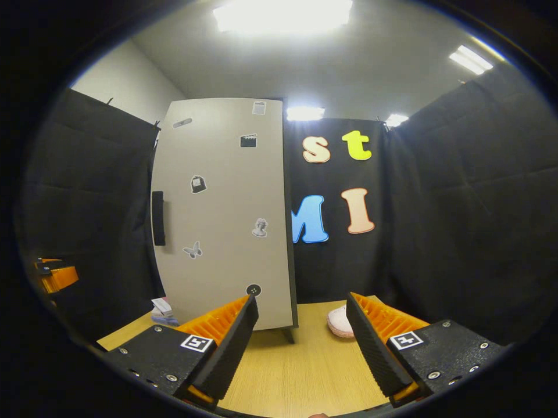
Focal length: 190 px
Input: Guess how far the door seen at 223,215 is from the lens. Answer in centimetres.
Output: About 43.6 centimetres.
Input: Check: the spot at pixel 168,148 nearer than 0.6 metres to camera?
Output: Yes.
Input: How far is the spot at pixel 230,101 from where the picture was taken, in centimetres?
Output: About 44.9 centimetres.
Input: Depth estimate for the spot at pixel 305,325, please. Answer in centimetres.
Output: About 60.0 centimetres.
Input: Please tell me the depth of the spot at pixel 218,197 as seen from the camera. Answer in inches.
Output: About 17.2 inches.
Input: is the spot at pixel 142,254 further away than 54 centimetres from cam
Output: Yes.
